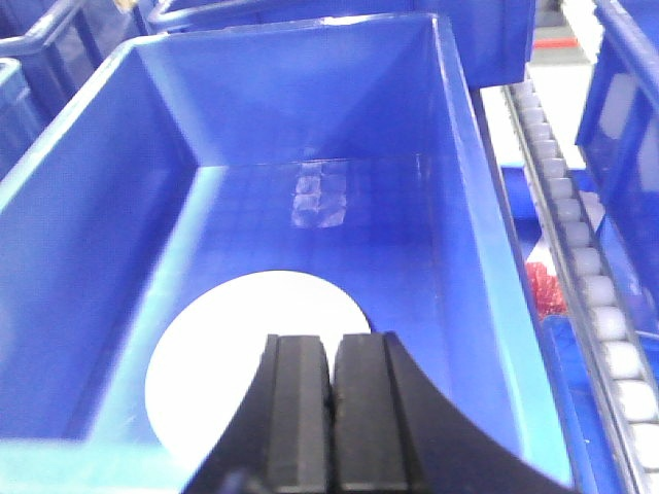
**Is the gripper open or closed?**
The gripper looks closed, with its two dark fingers nearly touching.

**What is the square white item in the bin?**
The white item is round rather than square, and it looks like a plate or disc.

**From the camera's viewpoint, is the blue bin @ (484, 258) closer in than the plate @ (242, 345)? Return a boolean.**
true

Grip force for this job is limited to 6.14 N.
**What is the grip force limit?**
6.14 N

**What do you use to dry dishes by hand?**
A tea towel

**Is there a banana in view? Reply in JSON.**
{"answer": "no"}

